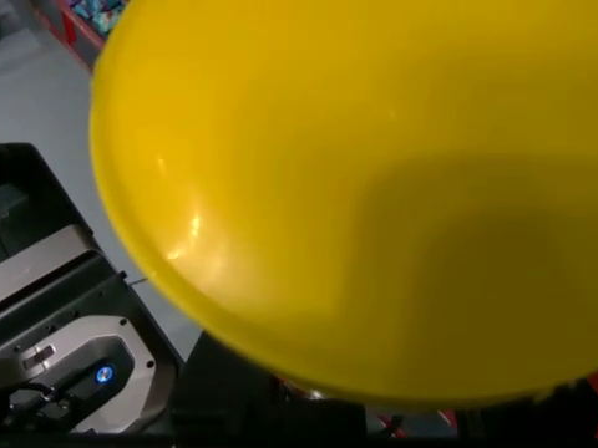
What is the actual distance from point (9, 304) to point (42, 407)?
4.83 inches

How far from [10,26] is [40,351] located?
2.454 m

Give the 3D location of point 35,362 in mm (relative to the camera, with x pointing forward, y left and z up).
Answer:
(435, 267, -141)

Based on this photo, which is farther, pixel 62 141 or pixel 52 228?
pixel 62 141

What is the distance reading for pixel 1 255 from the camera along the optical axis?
0.498m

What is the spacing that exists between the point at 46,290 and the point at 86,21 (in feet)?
3.637

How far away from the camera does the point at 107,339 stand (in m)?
0.447

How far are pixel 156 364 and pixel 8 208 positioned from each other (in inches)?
11.47

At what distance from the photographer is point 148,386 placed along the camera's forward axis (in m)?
0.414

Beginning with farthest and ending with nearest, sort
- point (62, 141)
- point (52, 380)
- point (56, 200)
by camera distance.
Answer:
point (62, 141) > point (56, 200) > point (52, 380)

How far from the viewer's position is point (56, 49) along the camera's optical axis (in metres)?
2.074

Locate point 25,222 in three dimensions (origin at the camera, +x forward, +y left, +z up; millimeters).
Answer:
(525, 334, 2)

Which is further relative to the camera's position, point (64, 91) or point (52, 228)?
point (64, 91)

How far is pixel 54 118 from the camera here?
1853 mm

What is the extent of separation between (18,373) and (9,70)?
2.173m

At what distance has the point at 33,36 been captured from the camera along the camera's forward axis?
7.068 feet

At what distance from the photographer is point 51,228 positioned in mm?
518

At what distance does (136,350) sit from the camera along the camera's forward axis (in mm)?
436

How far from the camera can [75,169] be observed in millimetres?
1694

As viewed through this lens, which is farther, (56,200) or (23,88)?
(23,88)

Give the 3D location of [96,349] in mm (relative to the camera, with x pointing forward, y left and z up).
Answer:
(448, 213, -133)

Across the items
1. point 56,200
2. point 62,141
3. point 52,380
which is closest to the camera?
point 52,380
